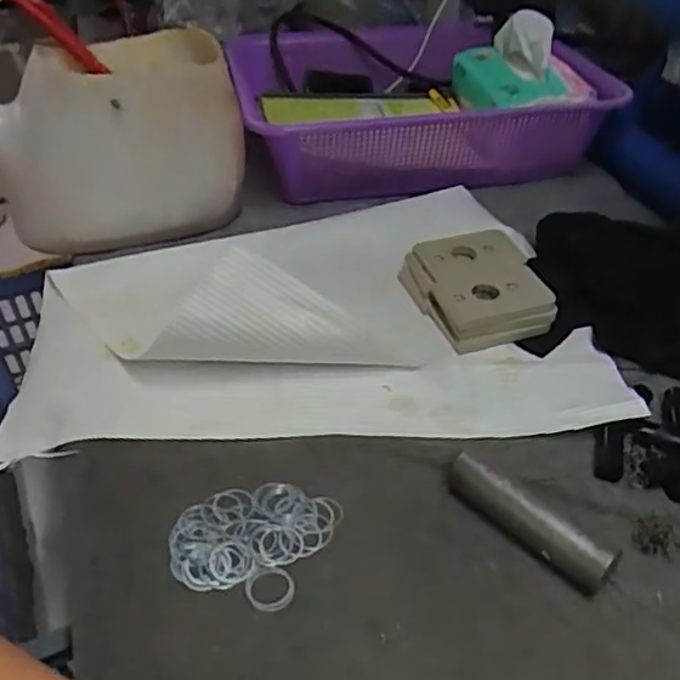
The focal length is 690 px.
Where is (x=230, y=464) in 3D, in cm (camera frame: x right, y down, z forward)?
(-6.4, 7.3, 40.2)

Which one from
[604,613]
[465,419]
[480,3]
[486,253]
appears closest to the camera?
[604,613]

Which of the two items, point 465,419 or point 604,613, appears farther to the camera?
point 465,419

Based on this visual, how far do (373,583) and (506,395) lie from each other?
0.16 metres

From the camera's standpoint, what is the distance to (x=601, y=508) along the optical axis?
380mm

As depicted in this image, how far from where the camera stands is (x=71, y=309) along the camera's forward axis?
51.0cm

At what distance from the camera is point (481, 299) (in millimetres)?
488

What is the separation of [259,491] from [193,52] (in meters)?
0.35

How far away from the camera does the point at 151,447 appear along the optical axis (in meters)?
0.41

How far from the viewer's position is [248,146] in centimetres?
57.3

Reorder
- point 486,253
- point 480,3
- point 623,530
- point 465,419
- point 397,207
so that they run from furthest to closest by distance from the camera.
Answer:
1. point 480,3
2. point 397,207
3. point 486,253
4. point 465,419
5. point 623,530

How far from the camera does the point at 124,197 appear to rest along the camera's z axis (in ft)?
1.83

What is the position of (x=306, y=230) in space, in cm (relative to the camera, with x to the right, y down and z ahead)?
(-2.8, -9.3, 58.1)

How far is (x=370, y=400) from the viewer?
0.44 metres

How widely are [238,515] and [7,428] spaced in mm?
170

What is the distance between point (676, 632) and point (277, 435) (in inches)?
9.19

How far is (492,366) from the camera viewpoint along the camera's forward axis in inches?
18.48

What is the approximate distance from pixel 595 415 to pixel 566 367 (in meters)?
0.05

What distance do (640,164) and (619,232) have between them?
6.65 inches

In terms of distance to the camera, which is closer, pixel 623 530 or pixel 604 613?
pixel 604 613

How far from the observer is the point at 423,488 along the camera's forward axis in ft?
1.28

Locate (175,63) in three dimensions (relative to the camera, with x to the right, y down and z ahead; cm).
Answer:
(-12.7, -21.3, 52.9)
